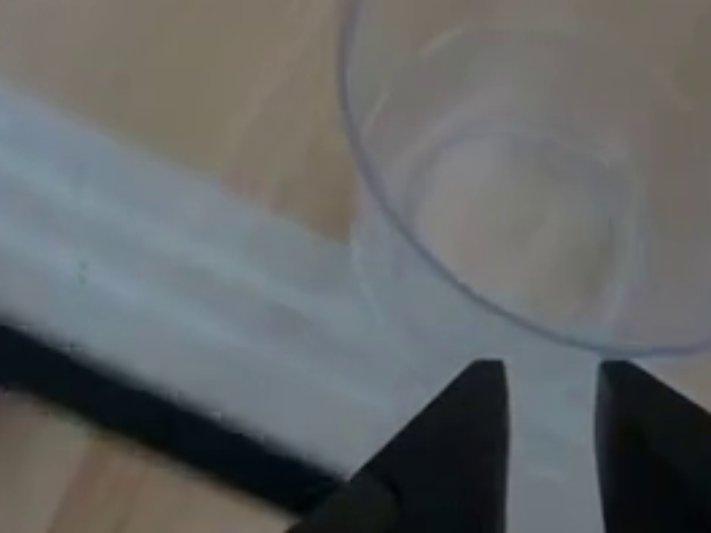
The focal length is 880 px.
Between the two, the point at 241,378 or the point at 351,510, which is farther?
the point at 241,378

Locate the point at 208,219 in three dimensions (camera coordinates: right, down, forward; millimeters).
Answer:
(-30, -10, 190)

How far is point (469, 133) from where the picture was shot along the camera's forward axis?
195mm

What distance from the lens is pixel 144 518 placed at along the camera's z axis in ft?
1.04

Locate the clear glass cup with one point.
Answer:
(601, 130)

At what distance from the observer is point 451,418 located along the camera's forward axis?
0.09 m

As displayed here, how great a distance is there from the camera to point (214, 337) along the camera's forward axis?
184mm

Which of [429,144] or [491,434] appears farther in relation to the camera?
[429,144]

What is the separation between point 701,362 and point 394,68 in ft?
0.65

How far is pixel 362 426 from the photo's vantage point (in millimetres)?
180

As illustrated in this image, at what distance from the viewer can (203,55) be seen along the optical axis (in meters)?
0.20

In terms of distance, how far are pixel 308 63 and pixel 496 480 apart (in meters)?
0.14

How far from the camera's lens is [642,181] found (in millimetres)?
191

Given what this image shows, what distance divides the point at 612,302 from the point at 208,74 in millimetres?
102

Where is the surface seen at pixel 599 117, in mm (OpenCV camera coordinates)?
(56, -34, 194)

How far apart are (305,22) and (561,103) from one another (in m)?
0.06

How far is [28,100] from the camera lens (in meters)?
0.20
